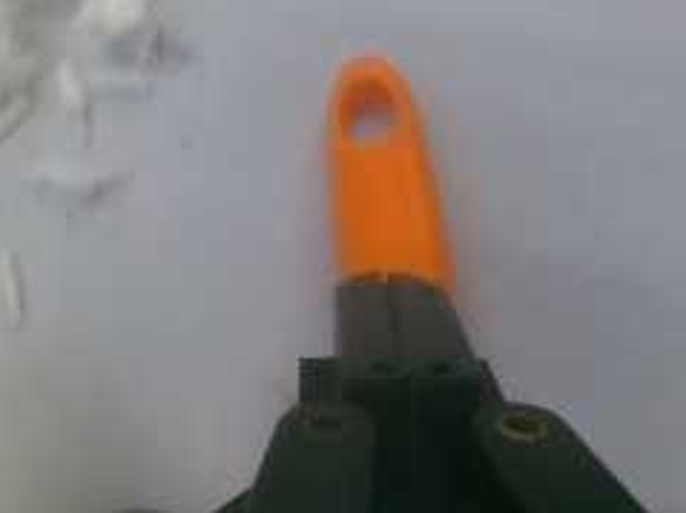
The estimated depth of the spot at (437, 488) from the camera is 8.1 centimetres.
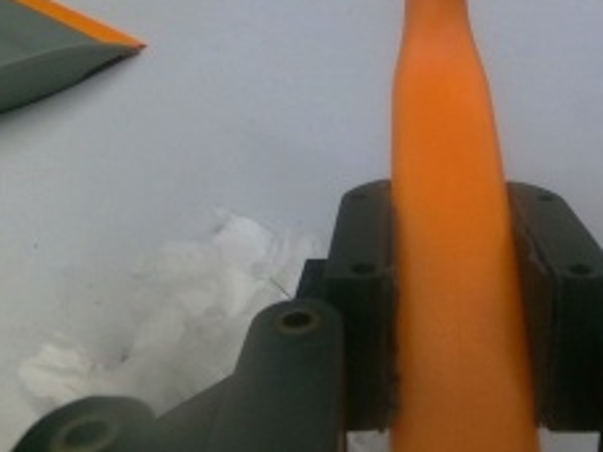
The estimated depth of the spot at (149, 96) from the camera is 28.9 centimetres.
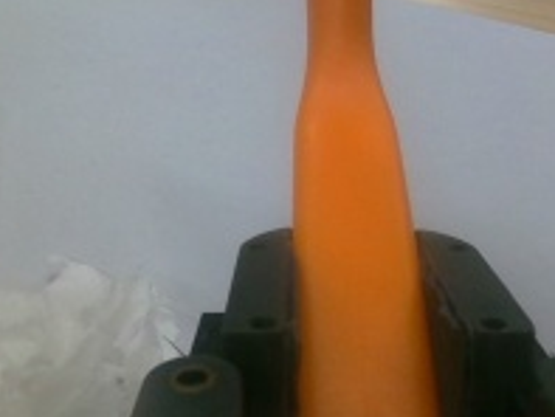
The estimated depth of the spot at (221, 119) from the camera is 27.6 centimetres.
